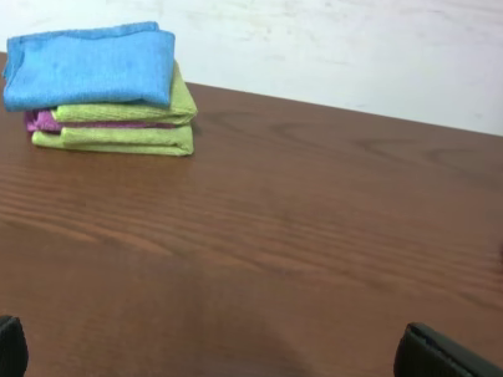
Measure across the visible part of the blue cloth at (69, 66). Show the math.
Actual size ≈ 17.3 cm
Endpoints: (4, 69), (173, 63)
Apparent size = √((173 − 4)² + (69 − 63)²) = 169 px
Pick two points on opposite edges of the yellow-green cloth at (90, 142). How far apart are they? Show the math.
Actual size ≈ 16.2 cm
Endpoints: (35, 144), (192, 139)
Apparent size = √((192 − 35)² + (144 − 139)²) = 157 px
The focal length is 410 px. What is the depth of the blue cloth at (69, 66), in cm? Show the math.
Distance = focal length × actual size ÷ apparent size = 410 × 17.3 ÷ 169 = 42.0 cm
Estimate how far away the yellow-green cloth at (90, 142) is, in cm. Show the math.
Distance = focal length × actual size ÷ apparent size = 410 × 16.2 ÷ 157 = 42.3 cm
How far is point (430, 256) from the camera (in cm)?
36.7
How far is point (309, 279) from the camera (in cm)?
32.7
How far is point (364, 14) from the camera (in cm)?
56.2
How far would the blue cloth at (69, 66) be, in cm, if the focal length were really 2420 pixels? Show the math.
Distance = focal length × actual size ÷ apparent size = 2420 × 17.3 ÷ 169 = 247.7 cm
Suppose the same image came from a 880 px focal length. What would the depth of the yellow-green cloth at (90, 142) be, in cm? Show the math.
Distance = focal length × actual size ÷ apparent size = 880 × 16.2 ÷ 157 = 90.8 cm
